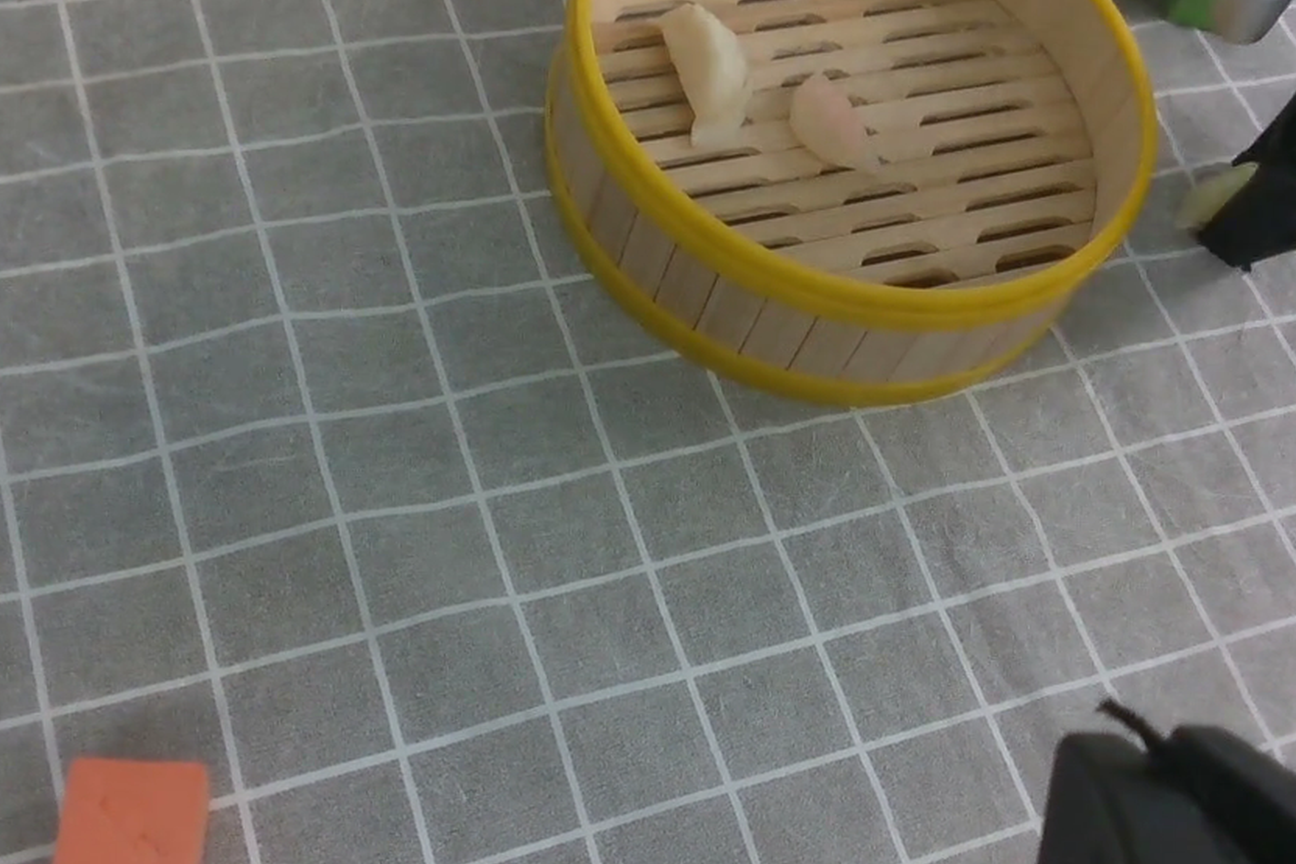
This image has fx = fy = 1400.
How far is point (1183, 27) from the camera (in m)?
0.657
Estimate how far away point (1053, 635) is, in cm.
51.5
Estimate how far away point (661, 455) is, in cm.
50.8
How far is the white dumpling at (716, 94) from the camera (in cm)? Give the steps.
Physical span ~ 5.5 cm
Edge pixels: (691, 4), (731, 145)
Apparent span = sqrt((731 - 691)**2 + (145 - 4)**2) = 147 px
Depth = focal length * physical span / apparent span = 1400 * 5.5 / 147 = 52.4 cm
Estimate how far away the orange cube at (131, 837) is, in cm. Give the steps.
Physical span ~ 3.7 cm
Edge pixels: (59, 830), (203, 844)
Apparent span = sqrt((203 - 59)**2 + (844 - 830)**2) = 145 px
Depth = focal length * physical span / apparent span = 1400 * 3.7 / 145 = 35.7 cm
